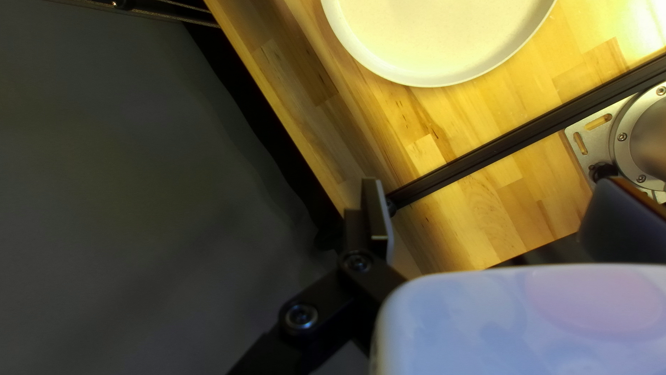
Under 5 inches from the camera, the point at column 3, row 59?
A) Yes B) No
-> B
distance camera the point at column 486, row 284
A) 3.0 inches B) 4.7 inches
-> A
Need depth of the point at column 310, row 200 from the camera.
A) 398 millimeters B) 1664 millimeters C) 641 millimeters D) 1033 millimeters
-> C
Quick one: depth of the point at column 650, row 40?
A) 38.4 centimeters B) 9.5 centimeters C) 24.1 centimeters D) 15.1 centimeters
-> A
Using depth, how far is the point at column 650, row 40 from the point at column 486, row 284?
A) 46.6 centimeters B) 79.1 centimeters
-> A
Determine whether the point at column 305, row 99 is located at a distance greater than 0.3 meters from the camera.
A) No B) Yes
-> B
